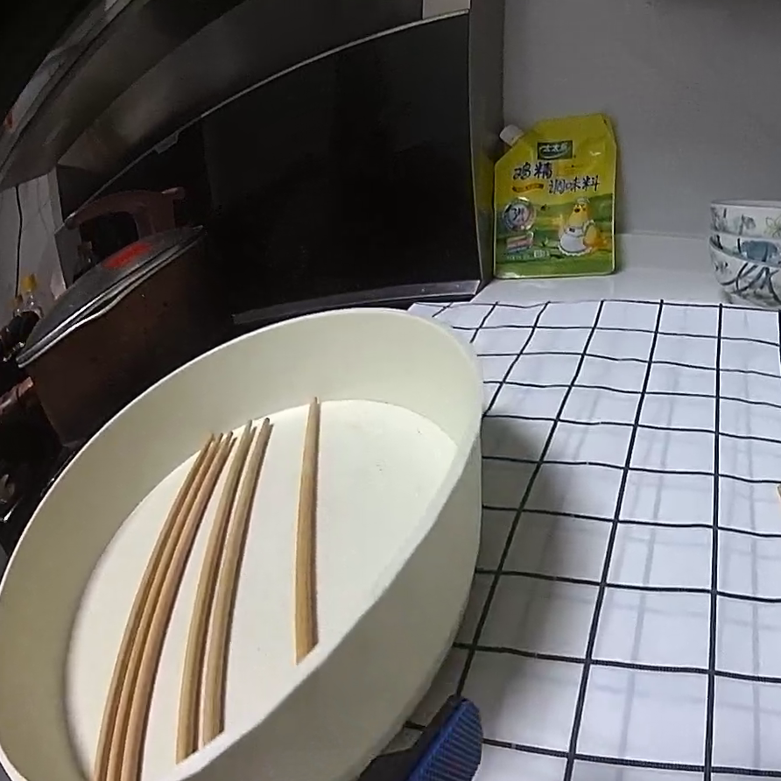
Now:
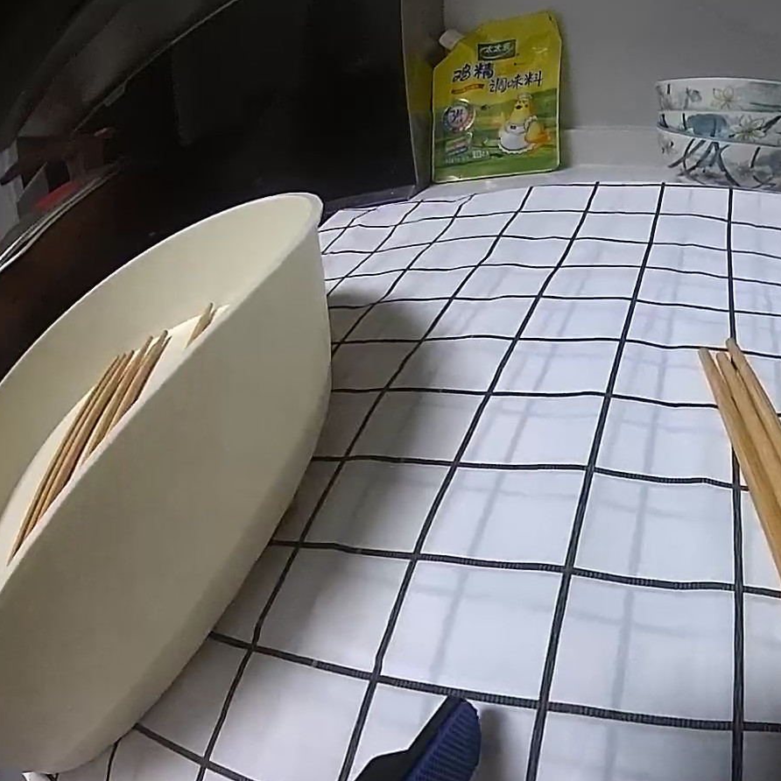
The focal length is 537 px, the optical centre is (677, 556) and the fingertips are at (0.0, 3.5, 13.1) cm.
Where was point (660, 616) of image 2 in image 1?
[778, 703]
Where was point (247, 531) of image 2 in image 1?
[446, 641]
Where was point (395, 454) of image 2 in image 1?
[546, 573]
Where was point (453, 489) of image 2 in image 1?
[606, 606]
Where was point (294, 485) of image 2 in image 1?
[466, 599]
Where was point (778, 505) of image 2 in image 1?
out of view
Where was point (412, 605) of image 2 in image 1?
[593, 700]
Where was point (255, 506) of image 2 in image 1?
[453, 621]
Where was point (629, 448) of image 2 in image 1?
[739, 574]
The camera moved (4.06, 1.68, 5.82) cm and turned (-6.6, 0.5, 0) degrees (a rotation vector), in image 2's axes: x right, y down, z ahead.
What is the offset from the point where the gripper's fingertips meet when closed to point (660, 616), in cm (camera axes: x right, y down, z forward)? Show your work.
Same point in image 1: (778, 703)
Lens distortion: small
Corrected for the turn = (778, 703) rotated by (6.6, -0.5, 0) degrees = (771, 638)
Shift in x = 771 − 660 = 111 px
Pixels from centre = 771 − 677 = 94 px
Depth = (focal length × move right − pixels from centre × move ahead) / shift = (537 × 4.06 − 94 × 5.82) / 111 = (2180.22 − 547.08) / 111 = 1633.14 / 111 = 14.7 cm
Right of the camera = (x − centre x) × depth / focal length = (660 − 677) × 14.7 / 537 = -0.5 cm
Down from the camera = (y − centre y) × depth / focal length = (616 − 556) × 14.7 / 537 = 1.6 cm
Offset = (right, down, depth) − fingertips = (-0.5, 1.6, 14.7) − (0.0, 3.5, 13.1) = (-0.5, -1.9, 1.6) cm
Between the fingers? no
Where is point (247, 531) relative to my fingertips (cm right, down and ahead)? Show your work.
Same point in image 1: (446, 641)
Lens distortion: too large to triangulate
Estimated depth ≈ 11.7 cm
Right of the camera ≈ -12.3 cm
Down from the camera ≈ -0.7 cm
Offset = (right, down, depth) − fingertips = (-12.3, -0.7, 11.7) − (0.0, 3.5, 13.1) = (-12.3, -4.2, -1.4) cm
Between the fingers? no
